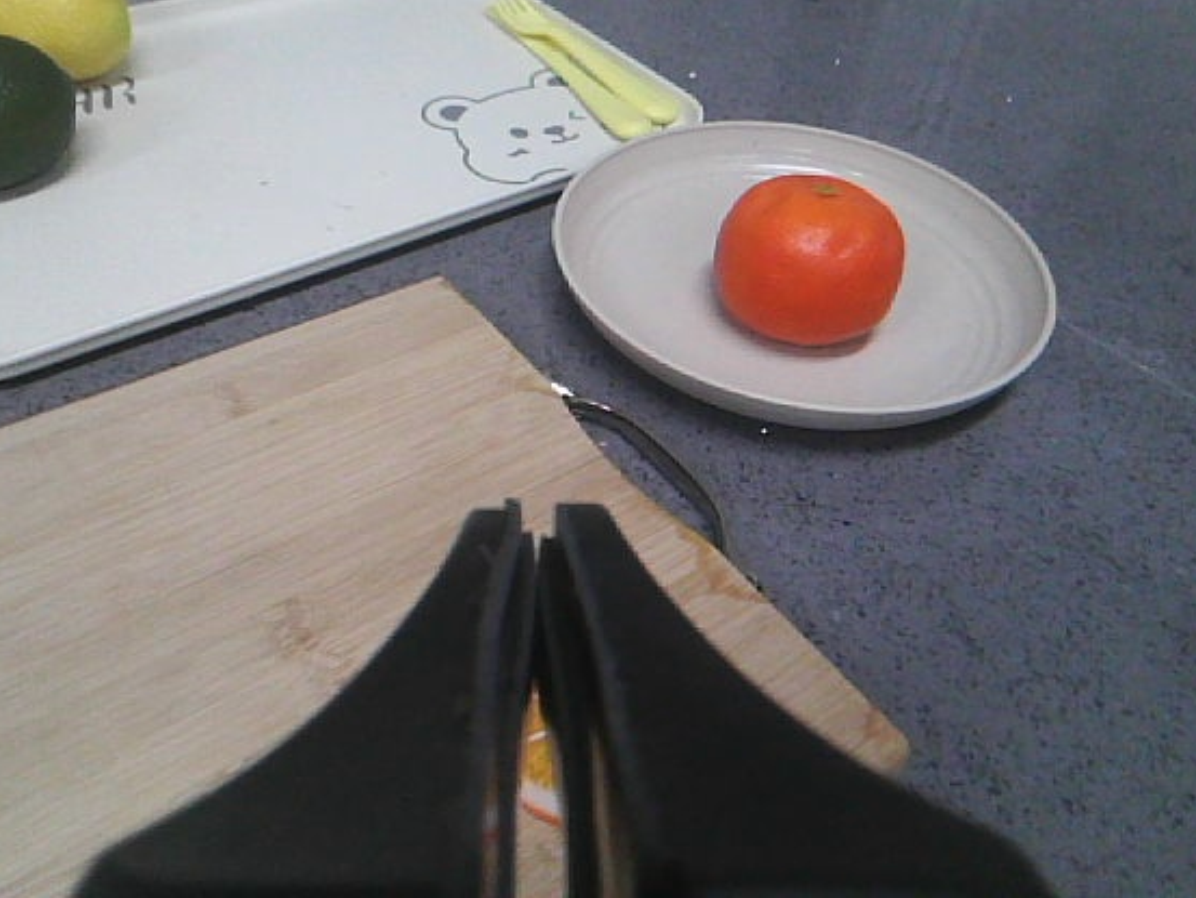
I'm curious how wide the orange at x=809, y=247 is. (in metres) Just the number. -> 0.069
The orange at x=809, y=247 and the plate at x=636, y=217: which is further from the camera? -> plate
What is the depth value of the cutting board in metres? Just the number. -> 0.302
